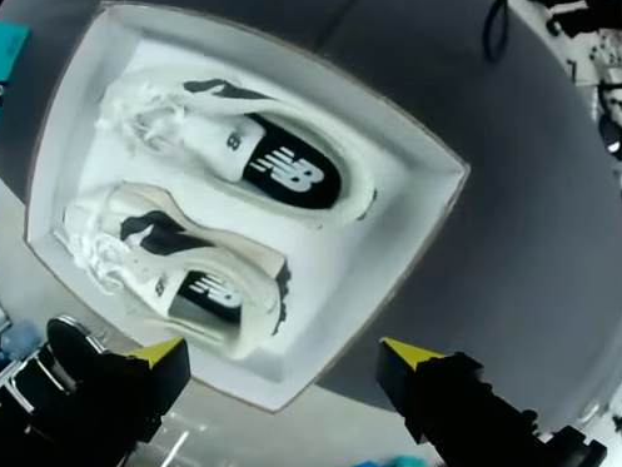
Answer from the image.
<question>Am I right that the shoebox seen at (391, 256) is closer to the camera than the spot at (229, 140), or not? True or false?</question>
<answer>False.</answer>
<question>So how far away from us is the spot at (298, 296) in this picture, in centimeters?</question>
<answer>Depth: 29.9 centimeters.</answer>
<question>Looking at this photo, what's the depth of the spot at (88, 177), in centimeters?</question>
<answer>I'd say 25.4 centimeters.</answer>
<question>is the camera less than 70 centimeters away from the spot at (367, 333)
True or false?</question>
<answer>True.</answer>
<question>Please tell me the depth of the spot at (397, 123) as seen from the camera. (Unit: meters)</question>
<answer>0.178 meters or so.</answer>
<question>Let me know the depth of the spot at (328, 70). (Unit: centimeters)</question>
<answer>Approximately 15.6 centimeters.</answer>
